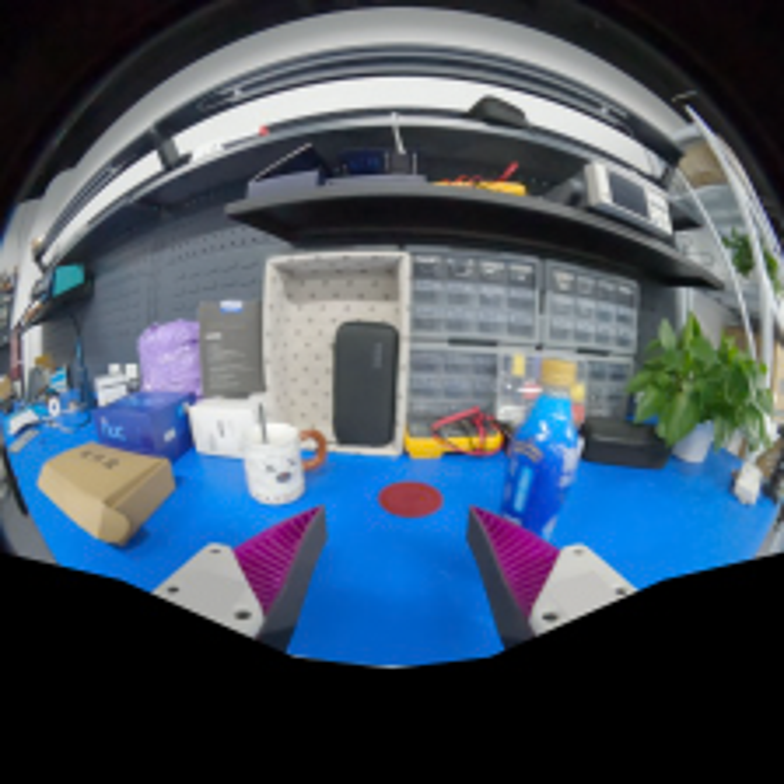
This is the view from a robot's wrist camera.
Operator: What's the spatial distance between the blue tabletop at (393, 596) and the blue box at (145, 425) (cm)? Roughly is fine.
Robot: Roughly 46 cm.
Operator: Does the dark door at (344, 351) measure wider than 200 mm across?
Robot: No.
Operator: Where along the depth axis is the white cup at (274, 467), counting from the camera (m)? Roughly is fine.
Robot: Roughly 0.35 m.
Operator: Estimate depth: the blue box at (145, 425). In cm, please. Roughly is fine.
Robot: Roughly 38 cm.
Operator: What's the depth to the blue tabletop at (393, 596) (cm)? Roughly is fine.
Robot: Roughly 24 cm.
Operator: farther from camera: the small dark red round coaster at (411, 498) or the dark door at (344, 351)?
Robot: The dark door.
